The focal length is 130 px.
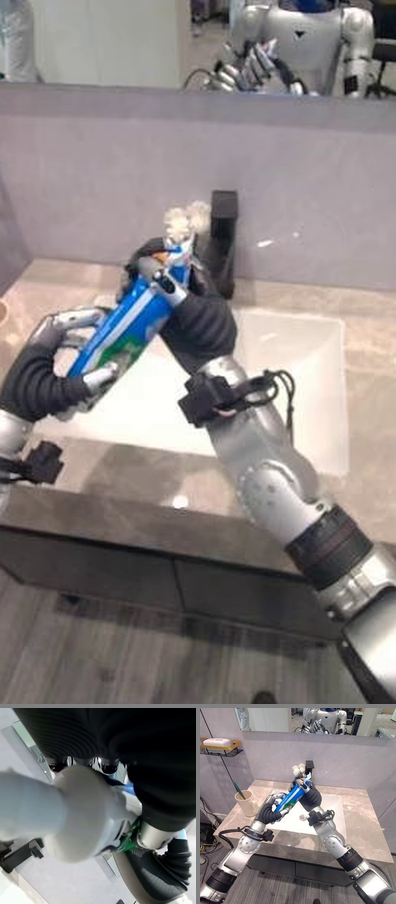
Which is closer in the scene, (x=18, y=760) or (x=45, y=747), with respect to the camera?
(x=45, y=747)

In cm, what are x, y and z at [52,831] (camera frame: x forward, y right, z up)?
(7.6, -2.7, -1.5)

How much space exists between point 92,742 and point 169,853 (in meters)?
0.156

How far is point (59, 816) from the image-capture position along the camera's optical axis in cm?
7.5

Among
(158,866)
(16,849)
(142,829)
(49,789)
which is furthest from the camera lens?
(16,849)

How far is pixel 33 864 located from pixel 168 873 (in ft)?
1.647

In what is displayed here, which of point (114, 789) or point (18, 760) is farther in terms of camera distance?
point (18, 760)

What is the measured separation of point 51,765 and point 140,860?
142mm

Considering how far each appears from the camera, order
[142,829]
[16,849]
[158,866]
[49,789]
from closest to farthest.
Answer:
[49,789], [142,829], [158,866], [16,849]

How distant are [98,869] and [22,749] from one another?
60.8 centimetres

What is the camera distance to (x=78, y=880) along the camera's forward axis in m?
0.566

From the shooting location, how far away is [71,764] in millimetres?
97

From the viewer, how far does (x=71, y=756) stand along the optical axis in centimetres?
8.9

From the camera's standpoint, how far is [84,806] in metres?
0.080

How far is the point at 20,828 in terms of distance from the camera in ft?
0.206

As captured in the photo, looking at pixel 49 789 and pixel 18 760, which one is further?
pixel 18 760

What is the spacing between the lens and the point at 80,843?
0.261 feet

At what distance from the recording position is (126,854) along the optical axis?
0.160 meters

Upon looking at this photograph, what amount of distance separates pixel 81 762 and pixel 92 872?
0.618 m

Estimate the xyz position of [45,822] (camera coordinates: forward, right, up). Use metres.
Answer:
(0.070, -0.029, -0.009)

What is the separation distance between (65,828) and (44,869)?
0.528 m

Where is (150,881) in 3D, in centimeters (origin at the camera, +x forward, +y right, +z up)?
(14.5, 6.2, -8.9)

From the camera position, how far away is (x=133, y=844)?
0.127 metres
